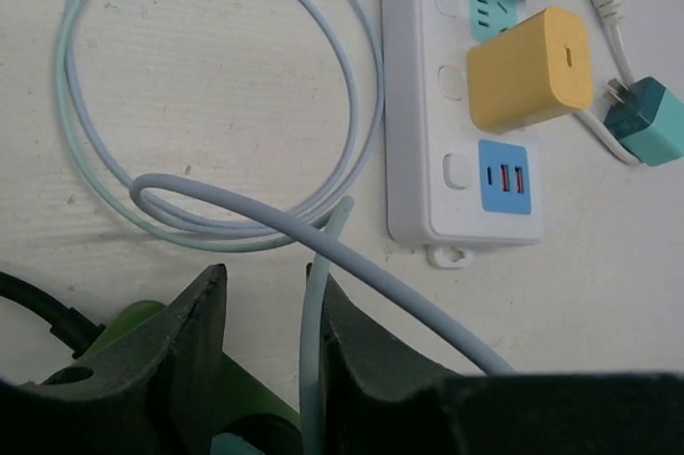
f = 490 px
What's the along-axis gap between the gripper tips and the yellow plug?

About 8.6 cm.

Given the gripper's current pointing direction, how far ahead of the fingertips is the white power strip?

Around 5.7 cm forward.

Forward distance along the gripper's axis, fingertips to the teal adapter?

About 15.4 cm, forward only.

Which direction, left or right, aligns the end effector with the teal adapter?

Right, that's it.

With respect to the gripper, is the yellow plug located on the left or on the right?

Right, no doubt.

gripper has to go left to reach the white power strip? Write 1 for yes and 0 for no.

0

